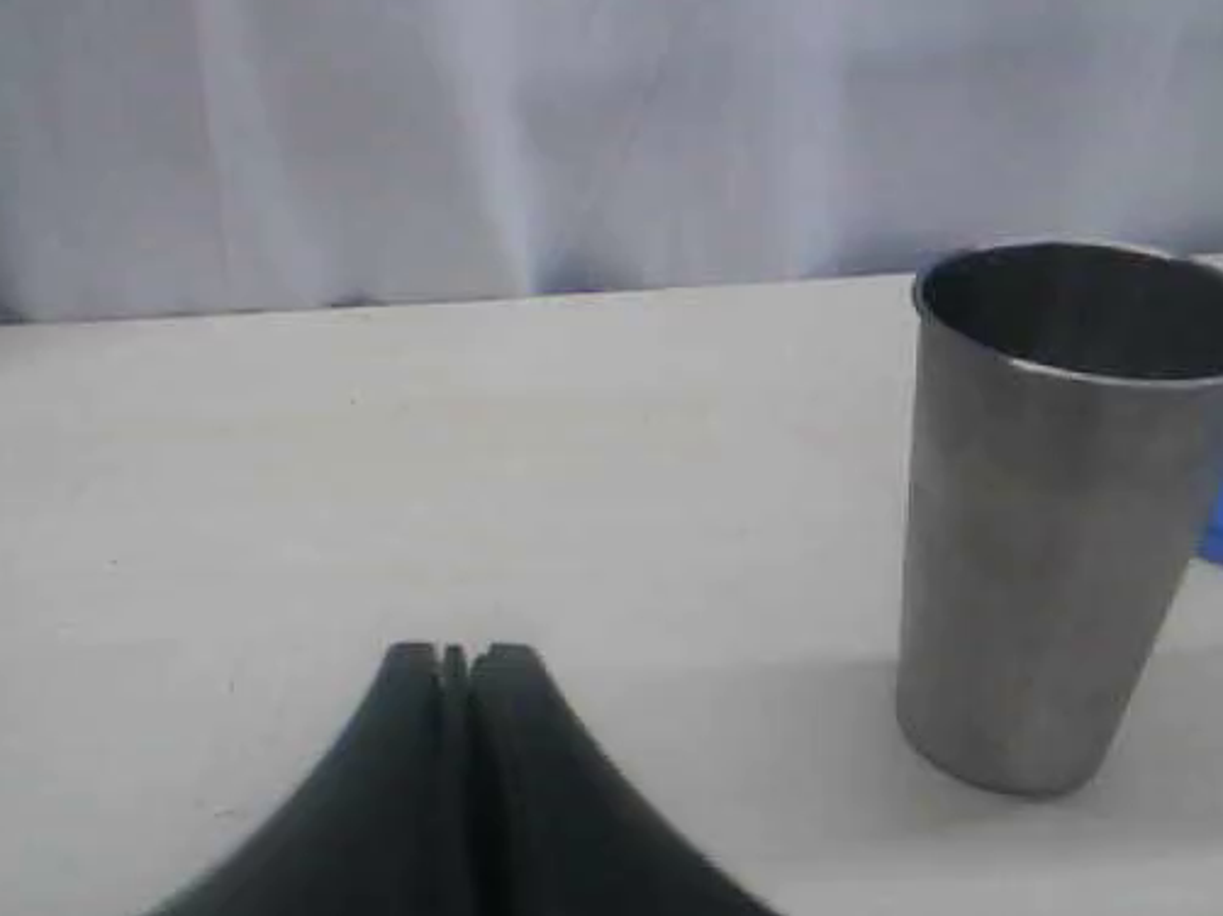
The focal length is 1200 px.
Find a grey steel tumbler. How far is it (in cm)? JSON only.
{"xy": [1060, 510], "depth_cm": 30.0}
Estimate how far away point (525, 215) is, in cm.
67.7
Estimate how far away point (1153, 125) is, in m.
0.659
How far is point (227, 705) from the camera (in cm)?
41.3
